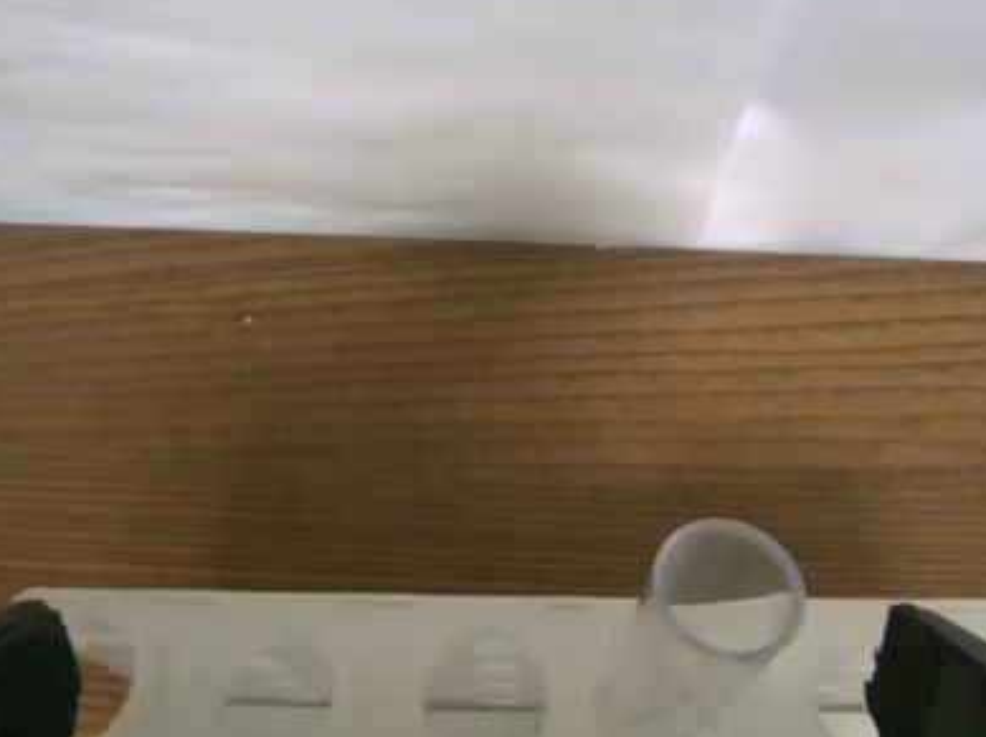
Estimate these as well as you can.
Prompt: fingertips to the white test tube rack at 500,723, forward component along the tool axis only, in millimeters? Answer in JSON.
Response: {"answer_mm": 11}

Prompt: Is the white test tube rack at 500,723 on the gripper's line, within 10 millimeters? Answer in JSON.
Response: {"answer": false}

